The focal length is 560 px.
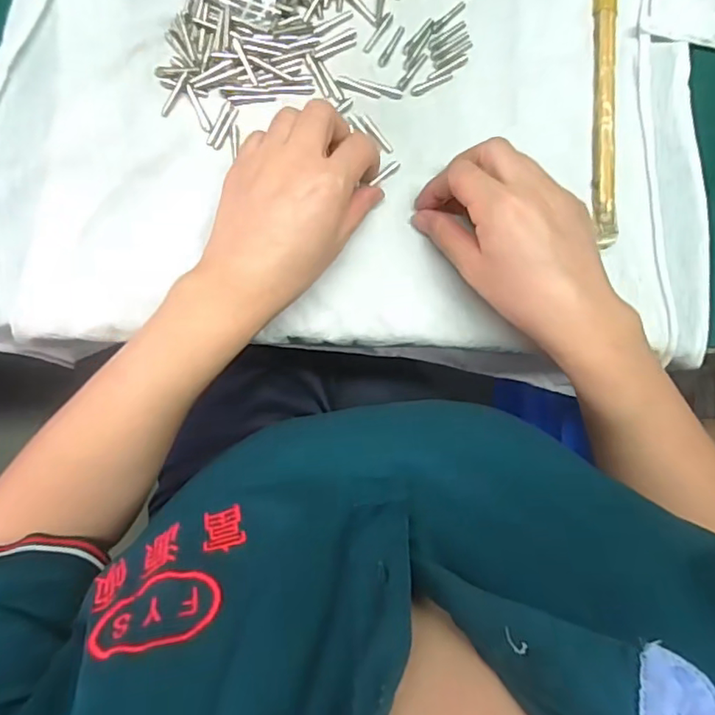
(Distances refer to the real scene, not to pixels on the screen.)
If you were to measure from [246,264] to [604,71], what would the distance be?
27.3 cm

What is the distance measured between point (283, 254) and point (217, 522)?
0.138 metres

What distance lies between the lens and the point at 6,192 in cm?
32.7

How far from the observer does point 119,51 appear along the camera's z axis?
337 millimetres

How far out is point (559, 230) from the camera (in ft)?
0.983

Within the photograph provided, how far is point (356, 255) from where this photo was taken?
0.356 metres

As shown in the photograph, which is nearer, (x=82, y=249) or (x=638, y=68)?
(x=82, y=249)

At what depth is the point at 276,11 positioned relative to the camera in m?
0.338

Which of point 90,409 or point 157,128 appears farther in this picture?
point 157,128

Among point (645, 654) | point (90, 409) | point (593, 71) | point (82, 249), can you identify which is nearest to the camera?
point (645, 654)

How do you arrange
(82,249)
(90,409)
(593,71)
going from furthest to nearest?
1. (593,71)
2. (82,249)
3. (90,409)

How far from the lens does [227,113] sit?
13.64 inches

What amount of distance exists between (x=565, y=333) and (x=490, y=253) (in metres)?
0.059

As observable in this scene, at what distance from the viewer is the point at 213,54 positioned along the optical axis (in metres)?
0.343

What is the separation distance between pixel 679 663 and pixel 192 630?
0.156 meters

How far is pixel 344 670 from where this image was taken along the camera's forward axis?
0.189m

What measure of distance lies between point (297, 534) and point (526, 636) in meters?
0.095

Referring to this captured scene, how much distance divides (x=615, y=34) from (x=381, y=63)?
161 mm

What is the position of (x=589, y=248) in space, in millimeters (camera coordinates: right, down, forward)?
(128, -61, 307)

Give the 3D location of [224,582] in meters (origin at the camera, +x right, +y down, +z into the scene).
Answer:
(-0.051, 0.086, 0.218)

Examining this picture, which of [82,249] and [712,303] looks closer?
[82,249]

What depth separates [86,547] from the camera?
287 millimetres

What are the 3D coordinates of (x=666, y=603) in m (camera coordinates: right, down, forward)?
(0.115, 0.090, 0.212)
